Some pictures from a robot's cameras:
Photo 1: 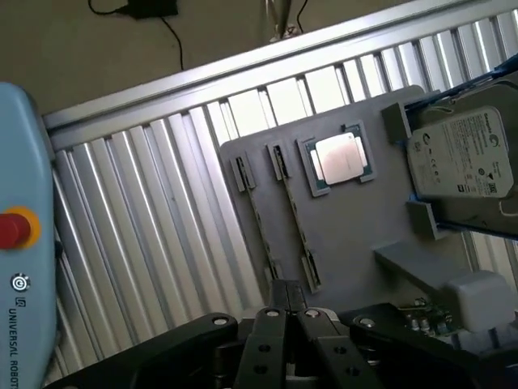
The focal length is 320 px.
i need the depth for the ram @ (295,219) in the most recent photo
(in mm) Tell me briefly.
312 millimeters.

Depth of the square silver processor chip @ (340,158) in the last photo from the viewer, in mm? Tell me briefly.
Estimated at 296 millimeters.

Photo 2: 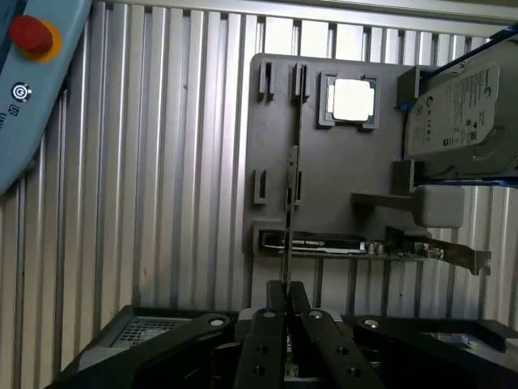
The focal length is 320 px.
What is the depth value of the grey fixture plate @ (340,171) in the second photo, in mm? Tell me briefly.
Estimated at 338 millimeters.

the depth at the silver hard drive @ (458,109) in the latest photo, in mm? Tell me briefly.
Approximately 261 millimeters.

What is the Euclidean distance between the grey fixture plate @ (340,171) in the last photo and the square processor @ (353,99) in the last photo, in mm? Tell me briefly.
Approximately 74 millimeters.

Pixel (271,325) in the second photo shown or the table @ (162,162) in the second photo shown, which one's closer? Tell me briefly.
Should be pixel (271,325) in the second photo shown.

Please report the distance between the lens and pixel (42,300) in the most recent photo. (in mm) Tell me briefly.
Depth: 324 millimeters.

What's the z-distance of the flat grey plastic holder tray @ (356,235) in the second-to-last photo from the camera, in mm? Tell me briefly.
314 millimeters from the camera.

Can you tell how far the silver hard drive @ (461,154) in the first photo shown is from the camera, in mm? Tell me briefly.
229 millimeters or so.

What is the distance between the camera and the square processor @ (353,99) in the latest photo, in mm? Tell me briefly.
It's about 324 millimeters away.

